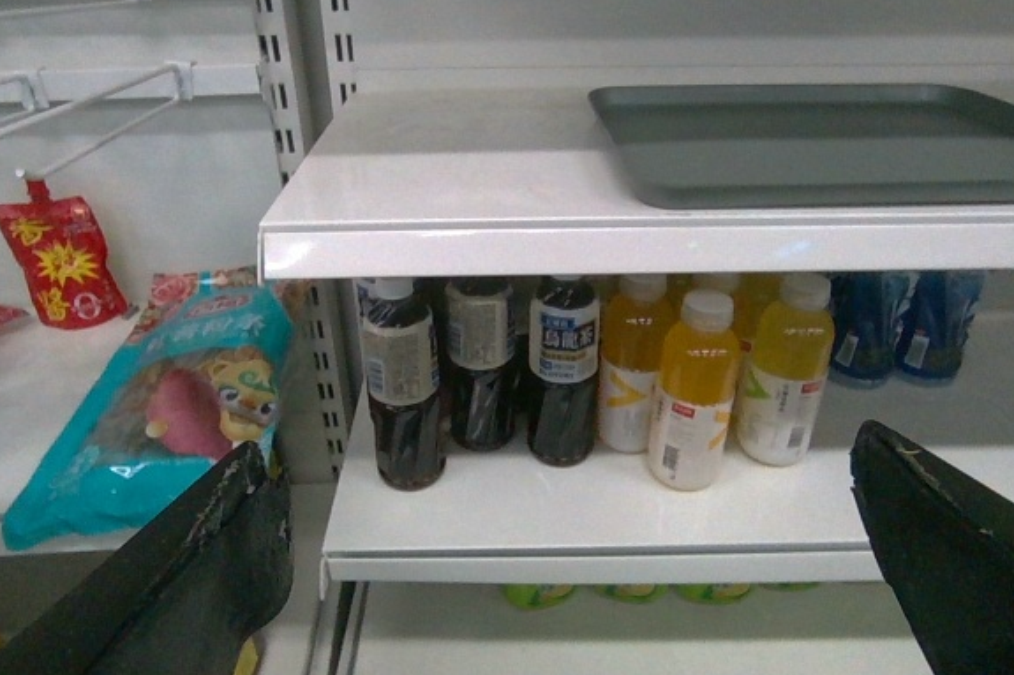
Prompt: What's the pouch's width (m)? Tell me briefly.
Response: 0.094 meters or so.

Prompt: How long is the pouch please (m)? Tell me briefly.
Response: close to 0.174 meters

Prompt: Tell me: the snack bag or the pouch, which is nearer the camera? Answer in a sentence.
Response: The snack bag is in front.

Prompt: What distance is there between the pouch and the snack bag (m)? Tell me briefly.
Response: About 0.289 meters apart.

